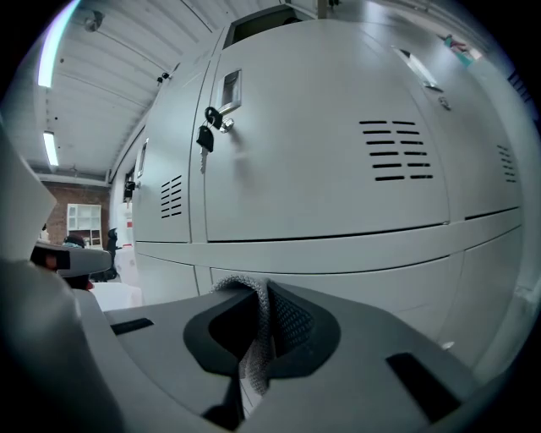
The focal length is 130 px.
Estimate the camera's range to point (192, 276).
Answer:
about 0.153 m
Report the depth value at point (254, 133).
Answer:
about 0.120 m
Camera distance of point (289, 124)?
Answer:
about 0.108 m
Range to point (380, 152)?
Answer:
about 0.082 m
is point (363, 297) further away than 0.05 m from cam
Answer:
yes
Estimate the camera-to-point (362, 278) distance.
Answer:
about 0.089 m
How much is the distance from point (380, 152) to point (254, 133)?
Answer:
about 0.123 m
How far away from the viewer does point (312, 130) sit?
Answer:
about 0.101 m
